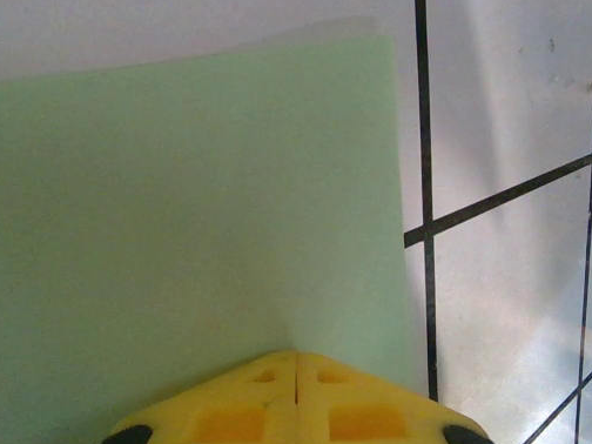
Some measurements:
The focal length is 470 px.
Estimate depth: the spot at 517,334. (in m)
about 0.158 meters
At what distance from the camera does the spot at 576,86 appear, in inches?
about 6.1 inches
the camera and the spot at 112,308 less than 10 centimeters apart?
yes
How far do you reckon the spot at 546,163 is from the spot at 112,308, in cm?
about 13.9 centimeters
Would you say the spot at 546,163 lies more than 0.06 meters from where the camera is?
yes
